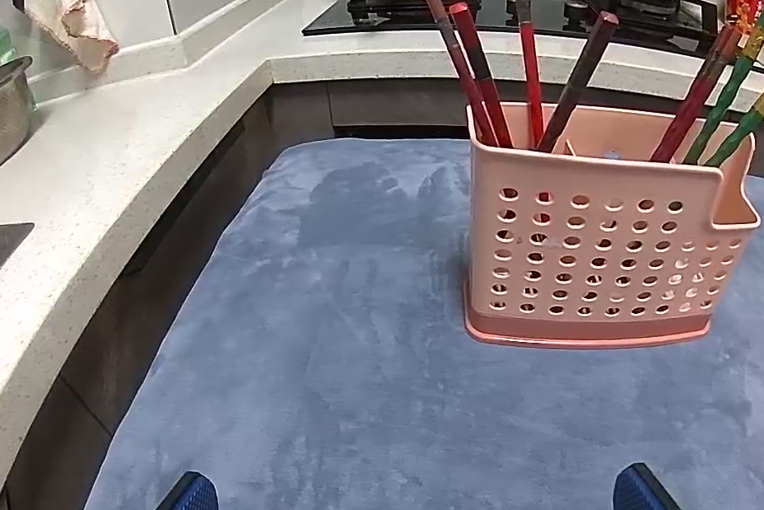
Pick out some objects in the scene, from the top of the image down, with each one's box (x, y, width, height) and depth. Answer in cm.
- red chopstick: [449, 2, 64, 146]; 17.1 cm
- red chopstick: [650, 23, 93, 140]; 22.3 cm
- pink plastic basket: [465, 107, 295, 241]; 26.8 cm

